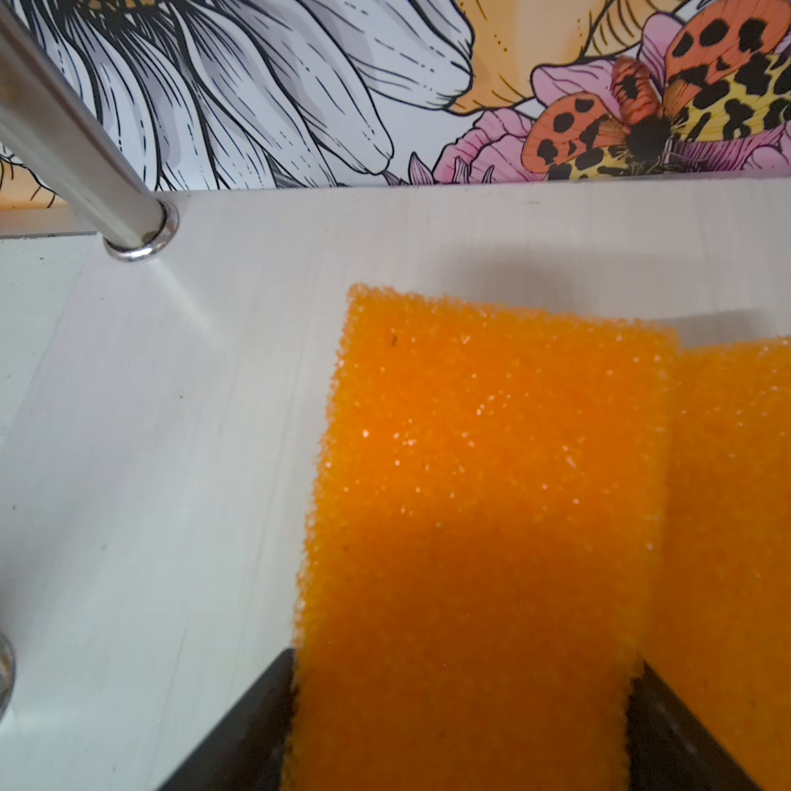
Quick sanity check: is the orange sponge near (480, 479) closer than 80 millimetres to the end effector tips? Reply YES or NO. YES
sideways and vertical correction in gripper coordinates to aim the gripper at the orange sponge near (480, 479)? 4 millimetres right; 39 millimetres up
